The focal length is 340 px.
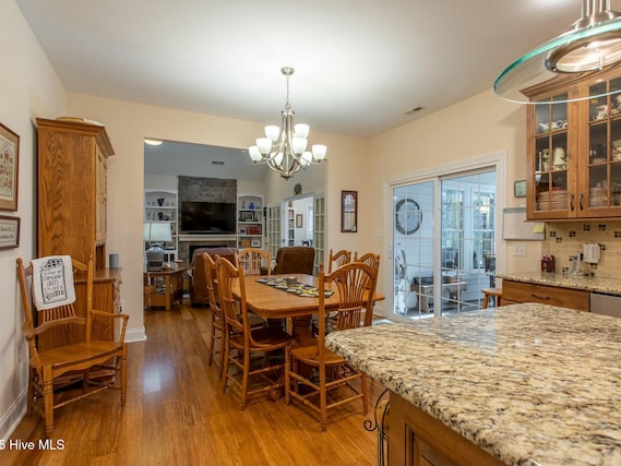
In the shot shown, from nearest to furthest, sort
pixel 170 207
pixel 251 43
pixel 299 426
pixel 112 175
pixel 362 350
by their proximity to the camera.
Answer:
pixel 362 350 → pixel 299 426 → pixel 251 43 → pixel 112 175 → pixel 170 207

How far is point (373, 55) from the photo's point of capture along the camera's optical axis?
276 centimetres

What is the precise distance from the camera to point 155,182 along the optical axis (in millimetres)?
8332

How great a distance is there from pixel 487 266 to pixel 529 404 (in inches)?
128

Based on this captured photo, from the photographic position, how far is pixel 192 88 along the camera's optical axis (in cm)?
342

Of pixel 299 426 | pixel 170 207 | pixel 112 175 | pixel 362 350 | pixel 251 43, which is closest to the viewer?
pixel 362 350

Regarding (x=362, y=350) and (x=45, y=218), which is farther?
(x=45, y=218)

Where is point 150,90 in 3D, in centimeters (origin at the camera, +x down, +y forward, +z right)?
(-143, 347, -161)

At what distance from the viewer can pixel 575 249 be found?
2738 mm

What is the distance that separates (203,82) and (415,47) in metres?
1.93

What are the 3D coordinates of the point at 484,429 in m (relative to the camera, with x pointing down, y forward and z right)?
(0.33, 0.58, 0.29)

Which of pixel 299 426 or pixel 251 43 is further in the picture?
pixel 251 43

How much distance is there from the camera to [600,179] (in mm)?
2356

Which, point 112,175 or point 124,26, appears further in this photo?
point 112,175

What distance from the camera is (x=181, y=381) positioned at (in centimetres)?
281

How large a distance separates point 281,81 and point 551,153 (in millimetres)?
2353

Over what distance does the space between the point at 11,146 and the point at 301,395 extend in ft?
8.23

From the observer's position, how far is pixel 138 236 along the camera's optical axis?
3828 mm

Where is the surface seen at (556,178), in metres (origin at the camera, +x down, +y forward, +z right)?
(-0.42, 2.61, 1.88)

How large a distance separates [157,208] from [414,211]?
20.9 feet

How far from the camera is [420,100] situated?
3.70m

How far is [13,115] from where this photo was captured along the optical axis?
2213 mm

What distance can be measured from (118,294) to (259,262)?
1.52m
